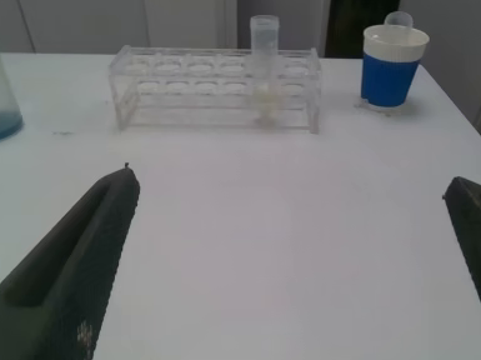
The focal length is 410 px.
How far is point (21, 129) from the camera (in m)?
0.483
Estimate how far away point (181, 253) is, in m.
0.332
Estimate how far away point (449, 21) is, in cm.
142.6
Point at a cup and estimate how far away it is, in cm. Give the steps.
Location: (395, 43)
Opposite edges: (393, 108), (397, 25)
Apparent size = √((397 - 393)² + (108 - 25)²) = 83 px
Physical size ≈ 10.0 cm
Depth = focal length × physical size / apparent size = 410 × 10.0 / 83 = 49.4 cm
